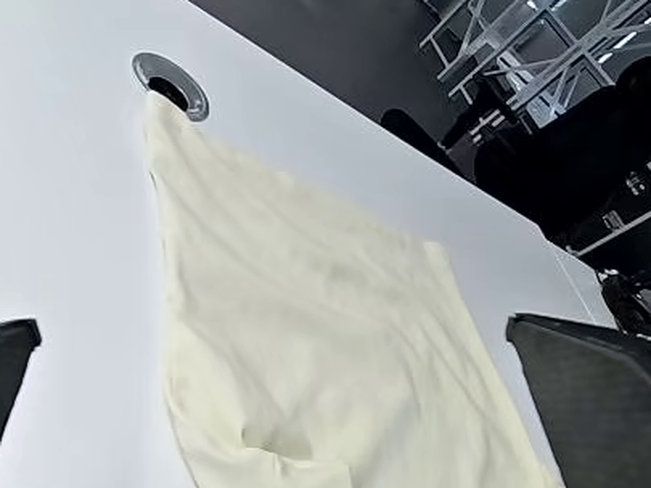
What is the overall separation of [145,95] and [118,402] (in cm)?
21.8

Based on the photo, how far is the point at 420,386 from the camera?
33.9 centimetres

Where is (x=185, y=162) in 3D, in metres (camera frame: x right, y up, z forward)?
(-0.089, 0.050, 0.319)

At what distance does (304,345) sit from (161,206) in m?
0.115

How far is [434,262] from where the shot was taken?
18.84 inches

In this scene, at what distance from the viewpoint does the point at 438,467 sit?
0.969 ft

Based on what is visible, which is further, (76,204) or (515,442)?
(515,442)

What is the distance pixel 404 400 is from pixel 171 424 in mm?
170

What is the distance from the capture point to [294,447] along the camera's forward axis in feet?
0.750

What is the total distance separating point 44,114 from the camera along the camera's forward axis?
0.885ft

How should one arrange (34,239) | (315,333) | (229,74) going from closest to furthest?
(34,239) → (315,333) → (229,74)

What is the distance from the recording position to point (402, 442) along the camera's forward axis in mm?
288

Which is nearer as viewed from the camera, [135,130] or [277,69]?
[135,130]

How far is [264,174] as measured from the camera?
0.373 m

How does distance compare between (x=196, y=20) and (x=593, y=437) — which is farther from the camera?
(x=196, y=20)

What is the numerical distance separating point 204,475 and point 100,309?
0.087 m

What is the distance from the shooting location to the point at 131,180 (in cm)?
28.1

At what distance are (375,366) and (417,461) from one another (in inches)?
2.59

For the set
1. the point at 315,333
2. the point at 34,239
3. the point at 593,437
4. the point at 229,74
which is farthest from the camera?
the point at 229,74

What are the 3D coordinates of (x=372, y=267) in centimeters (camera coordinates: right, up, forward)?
(3.8, -1.9, 39.9)

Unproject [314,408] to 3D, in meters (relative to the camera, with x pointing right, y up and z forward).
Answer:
(-0.006, -0.090, 0.256)

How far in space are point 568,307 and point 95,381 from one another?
648mm

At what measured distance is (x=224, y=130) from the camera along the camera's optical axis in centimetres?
37.2
